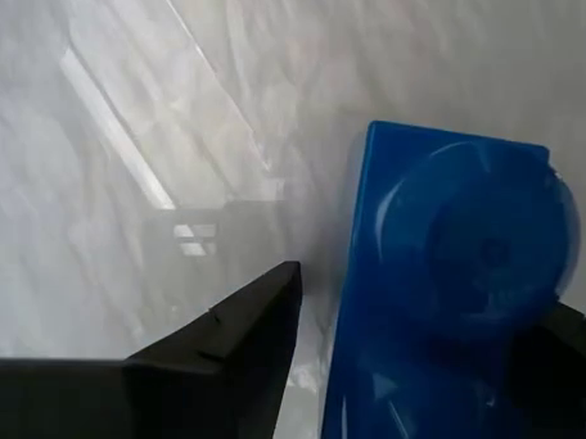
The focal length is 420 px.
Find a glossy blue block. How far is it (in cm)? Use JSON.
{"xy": [464, 247], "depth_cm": 6.6}
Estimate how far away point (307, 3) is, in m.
0.105
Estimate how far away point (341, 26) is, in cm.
10.6
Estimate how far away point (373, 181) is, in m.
0.073
